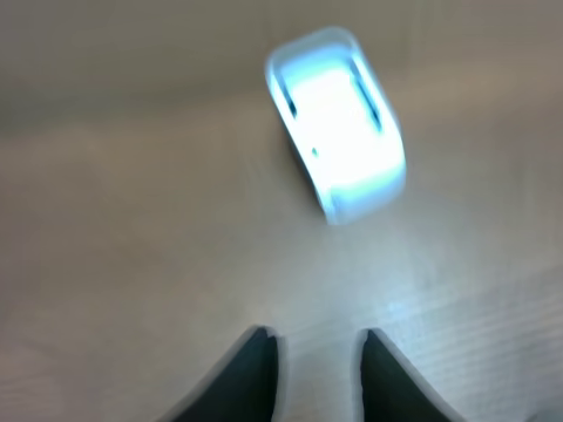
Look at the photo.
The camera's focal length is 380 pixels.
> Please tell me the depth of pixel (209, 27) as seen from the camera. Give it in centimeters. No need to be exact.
38 centimeters
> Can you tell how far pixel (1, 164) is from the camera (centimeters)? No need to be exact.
46 centimeters
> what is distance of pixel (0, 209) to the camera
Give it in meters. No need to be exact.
0.44 meters
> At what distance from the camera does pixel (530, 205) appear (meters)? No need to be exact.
0.35 meters
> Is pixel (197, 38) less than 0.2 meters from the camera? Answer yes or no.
no
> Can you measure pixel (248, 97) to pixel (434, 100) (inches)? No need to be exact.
8 inches
